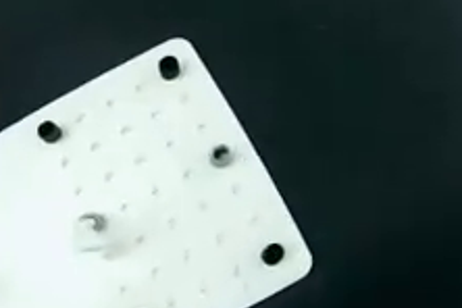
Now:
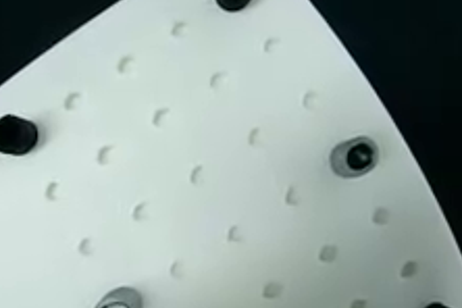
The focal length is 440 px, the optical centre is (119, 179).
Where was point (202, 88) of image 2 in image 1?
[147, 118]
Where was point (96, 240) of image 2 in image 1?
[84, 190]
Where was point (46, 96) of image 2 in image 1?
[68, 114]
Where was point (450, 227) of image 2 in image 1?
[287, 204]
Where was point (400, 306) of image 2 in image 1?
[248, 242]
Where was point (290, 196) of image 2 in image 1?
[186, 175]
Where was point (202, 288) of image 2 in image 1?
[136, 219]
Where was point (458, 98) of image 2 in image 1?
[299, 132]
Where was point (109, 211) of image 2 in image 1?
[92, 175]
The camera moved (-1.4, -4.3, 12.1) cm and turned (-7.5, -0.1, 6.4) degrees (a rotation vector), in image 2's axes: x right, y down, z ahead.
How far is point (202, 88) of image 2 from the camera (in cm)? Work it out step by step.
Match in image 1: (147, 118)
Lens distortion: small
Corrected for the turn = (147, 118) rotated by (7.5, 0.1, -6.4) degrees = (138, 55)
Parallax in x = 138 - 202 = -64 px
Pixels from centre = 138 - 119 = 19 px
Depth = (focal length · move right - pixels from centre · move ahead) / parallax = (440 · (-1.4) - 19 · 12.1) / (-64) = (-616 - 229.9) / (-64) = -845.9 / (-64) = 13.2 cm
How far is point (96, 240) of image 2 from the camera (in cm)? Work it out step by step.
Match in image 1: (84, 190)
Lens distortion: small
Corrected for the turn = (84, 190) rotated by (7.5, 0.1, -6.4) degrees = (83, 136)
Parallax in y = 136 - 240 = -104 px
Pixels from centre = 136 - 179 = -43 px
Depth = (focal length · move down - pixels from centre · move ahead) / parallax = (440 · (-4.3) - (-43) · 12.1) / (-104) = (-1892 - (-520.3)) / (-104) = -1371.7 / (-104) = 13.2 cm
